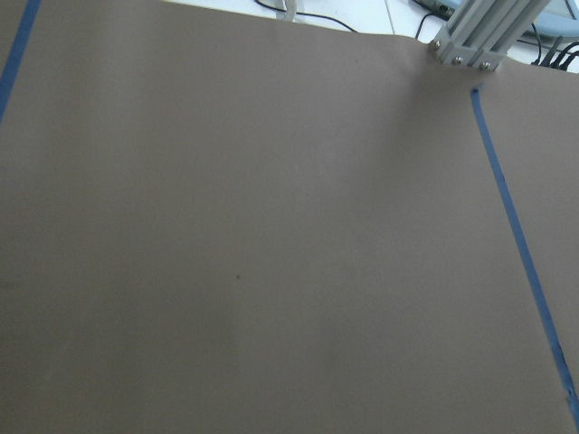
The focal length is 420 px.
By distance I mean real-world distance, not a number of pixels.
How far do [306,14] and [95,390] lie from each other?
530 millimetres

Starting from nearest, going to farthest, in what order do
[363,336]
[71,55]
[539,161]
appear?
[363,336], [71,55], [539,161]

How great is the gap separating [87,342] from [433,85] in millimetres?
366

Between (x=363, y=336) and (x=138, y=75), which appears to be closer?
(x=363, y=336)

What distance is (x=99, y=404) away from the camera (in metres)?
0.221

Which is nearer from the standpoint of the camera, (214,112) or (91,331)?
(91,331)

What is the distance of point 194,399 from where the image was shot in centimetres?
23.4

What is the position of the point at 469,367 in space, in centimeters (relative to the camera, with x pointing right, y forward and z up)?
(12.1, 28.3, -10.0)

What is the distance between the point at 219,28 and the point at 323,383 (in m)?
0.306

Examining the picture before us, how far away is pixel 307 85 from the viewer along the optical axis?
14.47 inches

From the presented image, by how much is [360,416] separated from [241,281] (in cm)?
10.9

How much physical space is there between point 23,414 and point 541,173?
0.433 meters

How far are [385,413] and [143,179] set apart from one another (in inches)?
8.56

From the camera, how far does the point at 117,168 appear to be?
287 mm

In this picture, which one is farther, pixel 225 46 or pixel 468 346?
pixel 225 46

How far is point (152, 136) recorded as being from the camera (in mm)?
305

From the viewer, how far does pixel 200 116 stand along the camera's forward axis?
324mm

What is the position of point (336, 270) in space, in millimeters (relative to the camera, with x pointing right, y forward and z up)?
(32, 292, -36)

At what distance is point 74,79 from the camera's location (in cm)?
31.1

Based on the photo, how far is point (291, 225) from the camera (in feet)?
0.984

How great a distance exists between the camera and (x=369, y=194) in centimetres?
32.9

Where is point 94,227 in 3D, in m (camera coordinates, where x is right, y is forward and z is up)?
(-0.123, 0.264, -0.005)

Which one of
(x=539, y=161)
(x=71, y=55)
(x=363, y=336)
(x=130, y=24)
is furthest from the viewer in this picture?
(x=539, y=161)
